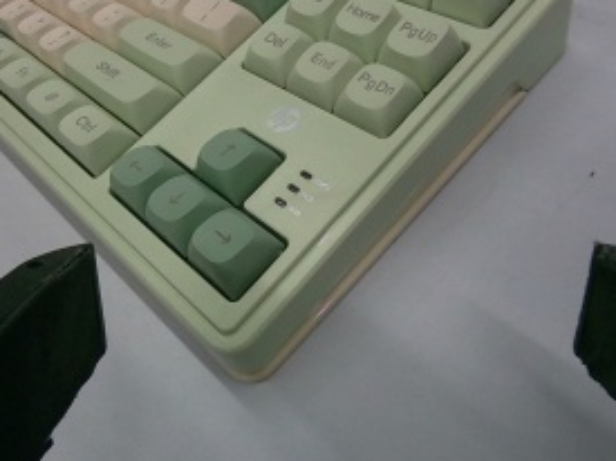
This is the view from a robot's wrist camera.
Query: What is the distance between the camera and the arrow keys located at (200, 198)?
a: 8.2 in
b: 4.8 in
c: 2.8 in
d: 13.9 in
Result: b
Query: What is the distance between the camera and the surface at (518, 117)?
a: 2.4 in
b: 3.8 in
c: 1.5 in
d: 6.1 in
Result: d
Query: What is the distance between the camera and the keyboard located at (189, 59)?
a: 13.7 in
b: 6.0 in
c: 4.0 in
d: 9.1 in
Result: b
